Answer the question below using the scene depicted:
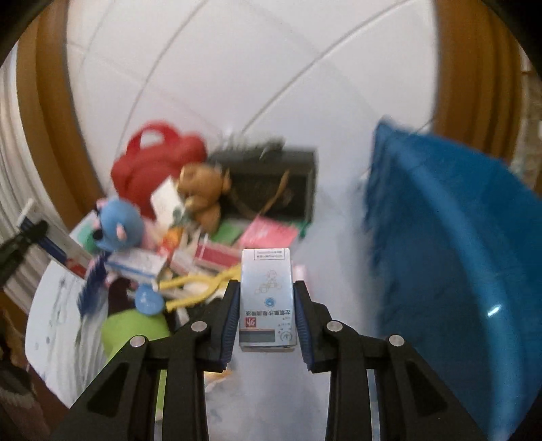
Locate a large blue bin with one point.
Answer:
[457, 244]

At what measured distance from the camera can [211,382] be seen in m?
0.24

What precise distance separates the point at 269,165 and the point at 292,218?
5.63 inches

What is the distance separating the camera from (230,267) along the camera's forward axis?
0.38 metres

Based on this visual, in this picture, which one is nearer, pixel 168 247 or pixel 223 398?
pixel 223 398

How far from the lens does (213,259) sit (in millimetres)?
378

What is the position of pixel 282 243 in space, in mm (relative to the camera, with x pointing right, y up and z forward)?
(34, -40, 432)

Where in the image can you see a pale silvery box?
[267,295]

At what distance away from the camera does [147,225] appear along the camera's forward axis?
388 millimetres

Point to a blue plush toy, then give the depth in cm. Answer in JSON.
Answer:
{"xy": [119, 224], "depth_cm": 31.4}

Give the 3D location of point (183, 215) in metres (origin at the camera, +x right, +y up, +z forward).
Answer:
(-0.170, 0.017, 0.402)

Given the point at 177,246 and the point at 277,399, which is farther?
the point at 177,246

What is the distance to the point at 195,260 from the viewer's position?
0.37m

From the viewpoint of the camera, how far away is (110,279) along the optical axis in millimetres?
328

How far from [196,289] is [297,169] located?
30.7cm

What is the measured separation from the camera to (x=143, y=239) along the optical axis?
370mm

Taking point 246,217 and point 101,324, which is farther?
point 246,217

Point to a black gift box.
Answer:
(271, 176)

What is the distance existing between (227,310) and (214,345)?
0.85 inches

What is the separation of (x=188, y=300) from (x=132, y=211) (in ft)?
0.67

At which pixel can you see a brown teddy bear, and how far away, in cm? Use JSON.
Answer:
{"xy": [202, 190], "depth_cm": 41.1}

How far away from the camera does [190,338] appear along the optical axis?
65mm
